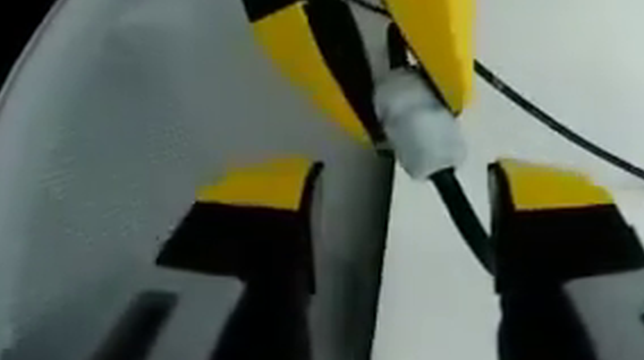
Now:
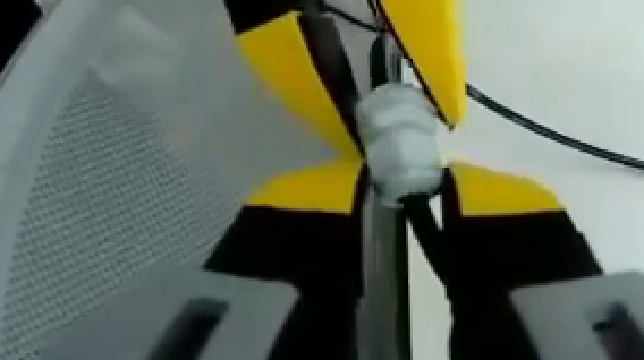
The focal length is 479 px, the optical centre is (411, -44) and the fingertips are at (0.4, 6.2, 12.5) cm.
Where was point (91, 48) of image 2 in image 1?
[117, 20]
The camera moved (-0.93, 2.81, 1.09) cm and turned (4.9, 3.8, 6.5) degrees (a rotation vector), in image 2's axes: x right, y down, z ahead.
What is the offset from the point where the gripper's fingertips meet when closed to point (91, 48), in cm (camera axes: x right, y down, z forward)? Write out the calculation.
Match in image 1: (117, 20)
Lens distortion: large, but it mostly cancels out here
Corrected for the turn = (117, 20) rotated by (-4.9, -3.8, -6.5) degrees = (78, 103)
Shift in y = 103 - 48 = 55 px
Pixels from centre = 103 - (-44) = 147 px
Depth = (focal length * move down - pixels from centre * move ahead) / shift = (479 * 2.81 - 147 * 1.09) / 55 = (1345.99 - 160.23) / 55 = 1185.76 / 55 = 21.6 cm
Right of the camera ≈ -17.4 cm
Down from the camera ≈ 5.1 cm
Offset = (right, down, depth) - fingertips = (-17.4, 5.1, 21.6) - (0.4, 6.2, 12.5) = (-17.8, -1.1, 9.1) cm
Would the fingertips close on that exact spot? no
